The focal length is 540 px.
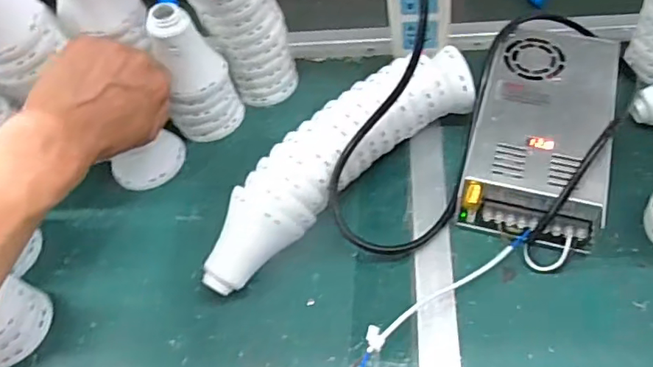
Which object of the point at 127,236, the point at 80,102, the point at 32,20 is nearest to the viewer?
the point at 80,102

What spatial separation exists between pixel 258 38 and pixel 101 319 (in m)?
0.270

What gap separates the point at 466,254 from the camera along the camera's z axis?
44.2 centimetres

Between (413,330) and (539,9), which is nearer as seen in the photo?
(413,330)

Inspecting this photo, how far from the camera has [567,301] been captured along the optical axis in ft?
1.334

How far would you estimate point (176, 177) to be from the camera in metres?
0.542

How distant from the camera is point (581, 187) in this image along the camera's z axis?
40.5cm

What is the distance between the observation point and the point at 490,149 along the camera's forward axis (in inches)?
17.26

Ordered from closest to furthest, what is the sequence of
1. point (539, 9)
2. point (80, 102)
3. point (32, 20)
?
point (80, 102)
point (32, 20)
point (539, 9)

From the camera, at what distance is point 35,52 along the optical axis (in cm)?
46.7

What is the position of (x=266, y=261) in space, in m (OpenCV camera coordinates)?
(-0.046, 0.062, 0.447)

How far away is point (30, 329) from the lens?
46.6cm

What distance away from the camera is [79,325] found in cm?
47.6

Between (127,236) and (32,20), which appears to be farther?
(127,236)

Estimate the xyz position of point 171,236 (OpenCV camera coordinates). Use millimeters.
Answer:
(-133, 46, 507)

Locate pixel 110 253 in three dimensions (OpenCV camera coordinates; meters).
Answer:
(-0.183, 0.061, 0.508)

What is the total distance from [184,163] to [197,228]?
0.242 ft

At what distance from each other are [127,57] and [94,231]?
167 millimetres

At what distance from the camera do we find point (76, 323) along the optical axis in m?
0.479

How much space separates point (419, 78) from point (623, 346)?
10.73 inches

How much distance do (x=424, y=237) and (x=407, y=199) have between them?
43mm

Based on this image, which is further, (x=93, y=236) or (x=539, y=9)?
(x=539, y=9)

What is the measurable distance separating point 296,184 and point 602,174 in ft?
0.803
